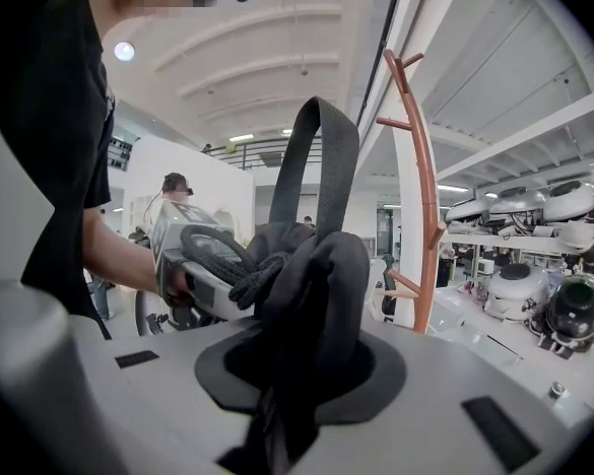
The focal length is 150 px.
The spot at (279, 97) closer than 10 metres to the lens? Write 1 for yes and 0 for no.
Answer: 1
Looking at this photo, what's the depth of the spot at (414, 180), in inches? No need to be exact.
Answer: Depth: 40 inches.
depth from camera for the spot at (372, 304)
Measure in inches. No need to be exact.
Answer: About 51 inches from the camera.
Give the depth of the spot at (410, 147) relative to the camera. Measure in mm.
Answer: Around 993 millimetres.
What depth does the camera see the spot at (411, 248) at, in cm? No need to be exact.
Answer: The depth is 110 centimetres.
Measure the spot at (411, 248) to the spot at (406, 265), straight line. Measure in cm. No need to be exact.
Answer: Around 17 centimetres, point to point.
